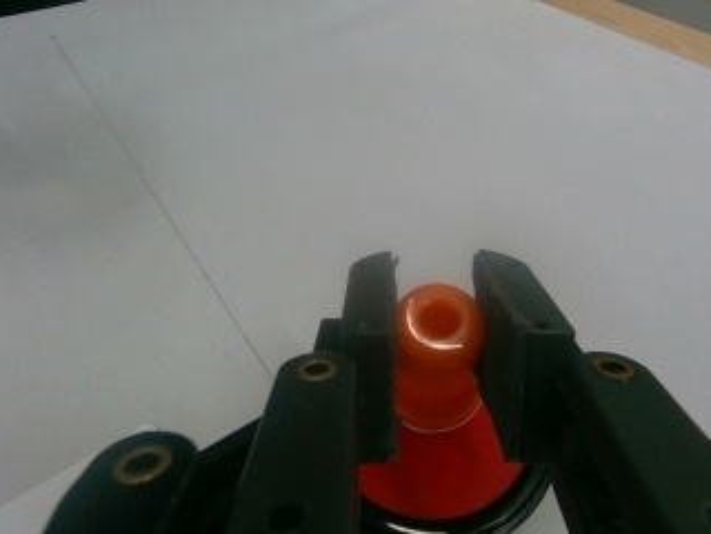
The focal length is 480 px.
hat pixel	Hat not found.
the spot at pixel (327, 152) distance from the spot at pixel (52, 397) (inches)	5.6
